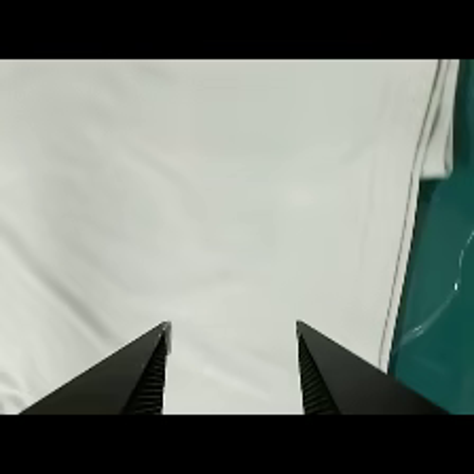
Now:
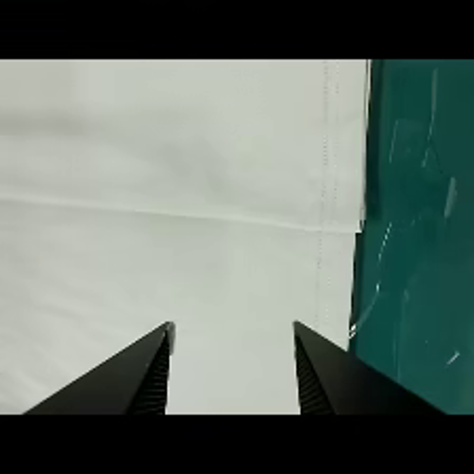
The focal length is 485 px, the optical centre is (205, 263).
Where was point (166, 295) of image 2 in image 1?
[211, 375]
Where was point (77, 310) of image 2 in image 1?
hidden
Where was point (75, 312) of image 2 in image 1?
hidden
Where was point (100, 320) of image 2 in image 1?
hidden
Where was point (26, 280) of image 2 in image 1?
[90, 334]
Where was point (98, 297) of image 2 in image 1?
hidden
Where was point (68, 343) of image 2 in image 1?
hidden
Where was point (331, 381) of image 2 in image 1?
on the gripper
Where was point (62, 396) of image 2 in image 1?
on the gripper
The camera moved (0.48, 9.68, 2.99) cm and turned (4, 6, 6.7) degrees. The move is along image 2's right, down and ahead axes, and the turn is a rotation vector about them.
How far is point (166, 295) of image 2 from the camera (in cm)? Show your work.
Same point in image 1: (211, 375)
Lens distortion: small
With the camera's turn undone = (211, 375) rotated by (-4, -6, -6.7) degrees = (175, 413)
Parallax in y = 413 − 295 = 118 px
Pixels from centre = 413 − 263 = 150 px
Depth = (focal length × move down − pixels from centre × move ahead) / parallax = (485 × 9.68 − 150 × 2.99) / 118 = (4694.8 − 448.5) / 118 = 4246.3 / 118 = 36.0 cm
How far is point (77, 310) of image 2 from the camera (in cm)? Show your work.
Same point in image 1: hidden, so can't triangulate
Estimated depth ≈ 39.1 cm
